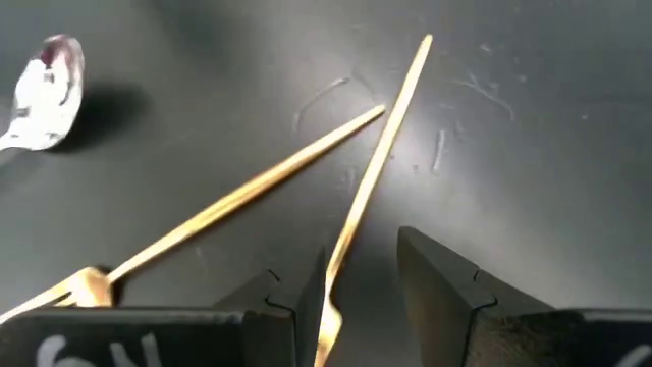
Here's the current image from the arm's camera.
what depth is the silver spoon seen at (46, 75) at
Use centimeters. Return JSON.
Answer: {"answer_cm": 17.1}
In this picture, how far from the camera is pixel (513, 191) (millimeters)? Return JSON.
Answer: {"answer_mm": 153}
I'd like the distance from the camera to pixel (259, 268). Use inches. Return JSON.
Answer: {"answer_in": 6.4}
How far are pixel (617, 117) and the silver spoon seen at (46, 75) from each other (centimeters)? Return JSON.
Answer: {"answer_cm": 28.3}
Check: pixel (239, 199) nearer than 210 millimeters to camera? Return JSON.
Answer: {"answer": true}
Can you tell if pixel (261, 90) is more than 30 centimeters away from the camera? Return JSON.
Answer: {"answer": false}
